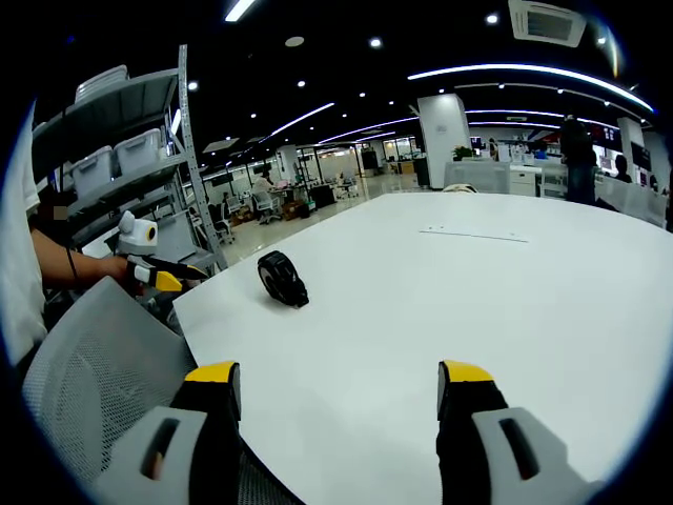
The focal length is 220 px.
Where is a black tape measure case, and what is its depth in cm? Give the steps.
Location: (279, 276)
Opposite edges: (267, 253), (295, 306)
Size in the image = √((295 − 267)² + (306 − 253)²) = 60 px
True size ≈ 10.3 cm
Distance from the camera = focal length × true size / size in the image = 220 × 10.3 / 60 = 37.8 cm
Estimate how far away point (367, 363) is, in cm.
22.9
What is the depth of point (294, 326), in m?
0.316
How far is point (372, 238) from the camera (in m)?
0.594
